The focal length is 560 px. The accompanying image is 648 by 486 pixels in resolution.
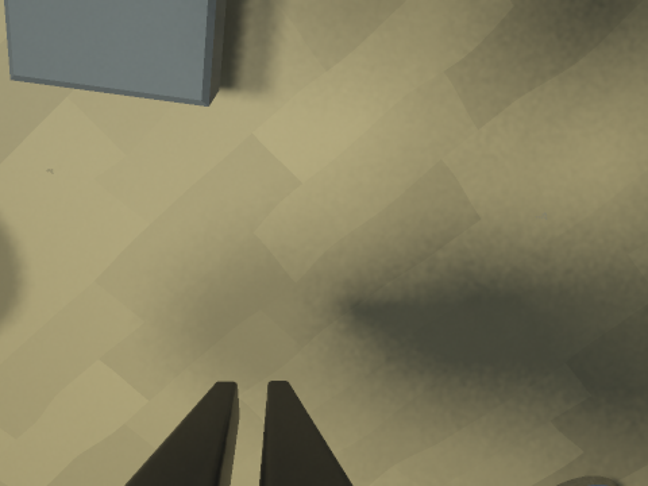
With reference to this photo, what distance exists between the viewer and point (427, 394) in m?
0.165

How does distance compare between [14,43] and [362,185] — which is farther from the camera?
[362,185]

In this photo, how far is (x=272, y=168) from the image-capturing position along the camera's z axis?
5.25 inches

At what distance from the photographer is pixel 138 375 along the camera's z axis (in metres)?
0.158

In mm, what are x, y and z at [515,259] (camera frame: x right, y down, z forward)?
(49, 4, 147)

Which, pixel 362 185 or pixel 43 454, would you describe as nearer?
pixel 362 185

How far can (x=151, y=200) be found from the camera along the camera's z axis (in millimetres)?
135

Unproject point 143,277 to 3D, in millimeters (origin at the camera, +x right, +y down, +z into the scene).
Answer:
(-47, 9, 144)

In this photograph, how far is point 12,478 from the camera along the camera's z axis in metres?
0.173

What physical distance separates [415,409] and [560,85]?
97 mm

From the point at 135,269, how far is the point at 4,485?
0.306 ft

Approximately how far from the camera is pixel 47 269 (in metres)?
0.142

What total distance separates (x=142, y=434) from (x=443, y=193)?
11.3 centimetres

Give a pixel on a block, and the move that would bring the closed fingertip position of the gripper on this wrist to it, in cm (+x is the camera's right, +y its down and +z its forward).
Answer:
[119,46], offset (-2.4, -6.6, -0.8)

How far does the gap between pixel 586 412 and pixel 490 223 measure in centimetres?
7.2

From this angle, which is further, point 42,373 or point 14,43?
point 42,373

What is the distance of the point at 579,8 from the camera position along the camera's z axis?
0.122 metres

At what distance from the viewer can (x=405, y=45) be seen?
0.404ft
